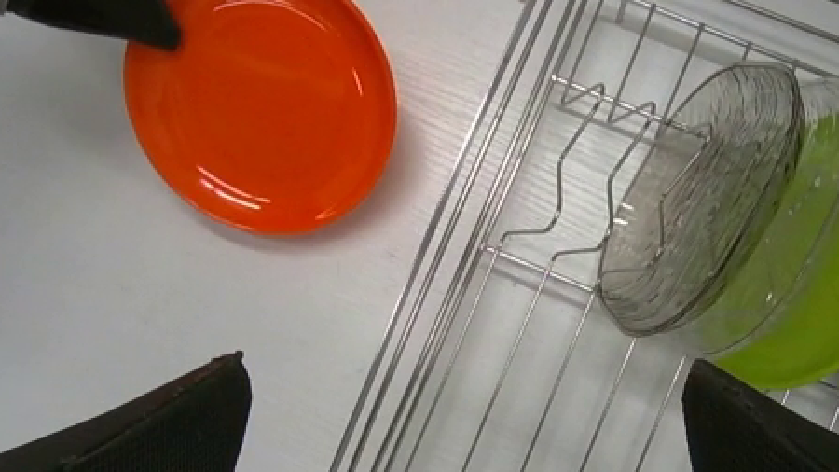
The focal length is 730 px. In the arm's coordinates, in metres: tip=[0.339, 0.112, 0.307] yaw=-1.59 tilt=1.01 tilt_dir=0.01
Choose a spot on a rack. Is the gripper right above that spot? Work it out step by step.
Rack: pixel (364, 452)
Spot straight below the gripper: (509, 381)
Gap right in the image ≈ -0.086 m
Gap up in the image ≈ -0.043 m
Image right, in the arm's axes = (cos(yaw), sin(yaw)) = (cos(-1.59), sin(-1.59)) = (-0.019, -1.000)
Image up, in the arm's axes = (-sin(yaw), cos(yaw)) = (1.000, -0.019)
Move = gap right · image right + gap up · image up = -0.086 · (-0.019, -1.000) + (-0.043) · (1.000, -0.019) = (-0.041, 0.087) m
Goal = tip + move = (0.339, 0.112) + (-0.041, 0.087) = (0.298, 0.199) m
Length of the move = √((-0.041)² + 0.087²) = 0.096 m
Lined up (within 0.02 m)? 0.096 ≥ 0.02, so no
